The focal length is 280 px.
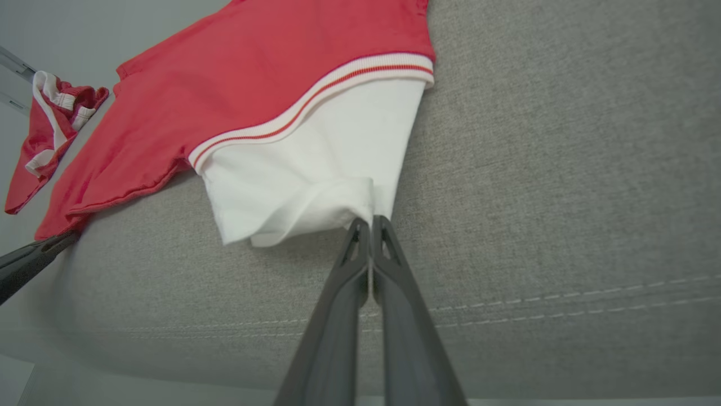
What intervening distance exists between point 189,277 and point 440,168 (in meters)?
0.16

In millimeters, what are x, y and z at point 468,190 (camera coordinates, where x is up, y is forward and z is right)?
(5, 112, 44)

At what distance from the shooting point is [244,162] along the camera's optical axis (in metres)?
0.15

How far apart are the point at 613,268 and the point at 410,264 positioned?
0.219ft

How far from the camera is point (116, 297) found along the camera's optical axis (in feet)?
0.65

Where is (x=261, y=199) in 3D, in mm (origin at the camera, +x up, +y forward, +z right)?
(1, 134, -48)

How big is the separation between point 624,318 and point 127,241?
11.31 inches

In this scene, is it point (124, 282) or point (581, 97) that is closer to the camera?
point (581, 97)

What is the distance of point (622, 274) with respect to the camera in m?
0.09

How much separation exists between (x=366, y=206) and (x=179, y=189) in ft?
0.52

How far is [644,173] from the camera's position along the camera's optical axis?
0.09m

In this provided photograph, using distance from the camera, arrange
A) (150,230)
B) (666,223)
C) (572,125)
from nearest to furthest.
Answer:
1. (666,223)
2. (572,125)
3. (150,230)

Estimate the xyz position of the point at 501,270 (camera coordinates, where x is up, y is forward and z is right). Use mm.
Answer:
(-25, 100, 51)

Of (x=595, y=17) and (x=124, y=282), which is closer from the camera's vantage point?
(x=595, y=17)

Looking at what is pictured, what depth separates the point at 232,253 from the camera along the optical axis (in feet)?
0.51

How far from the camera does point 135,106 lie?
0.947 feet

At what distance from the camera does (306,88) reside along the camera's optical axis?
159 millimetres

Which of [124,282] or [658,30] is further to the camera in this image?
[124,282]

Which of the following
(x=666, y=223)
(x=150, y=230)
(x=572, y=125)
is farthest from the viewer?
(x=150, y=230)

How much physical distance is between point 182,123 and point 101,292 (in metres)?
0.14

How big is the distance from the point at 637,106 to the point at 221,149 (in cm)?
18.7

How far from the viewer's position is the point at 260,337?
14.2 centimetres

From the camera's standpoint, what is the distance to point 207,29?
330mm
